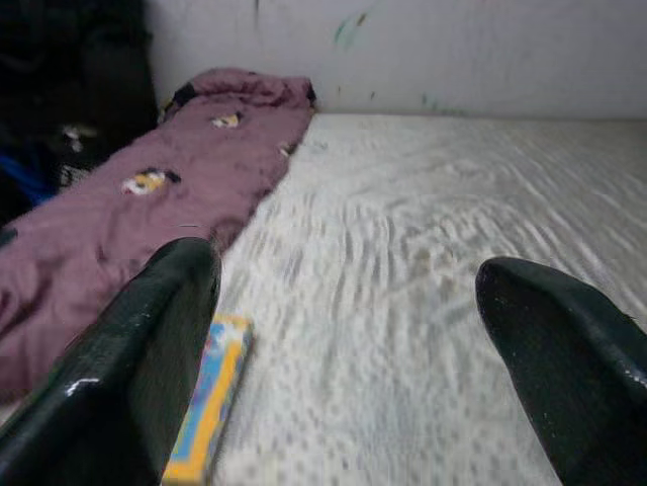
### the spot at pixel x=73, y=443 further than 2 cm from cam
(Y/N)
Y.

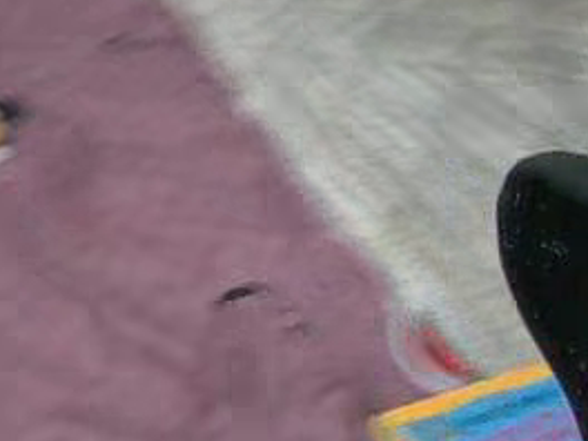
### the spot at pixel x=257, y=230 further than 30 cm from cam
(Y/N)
Y.

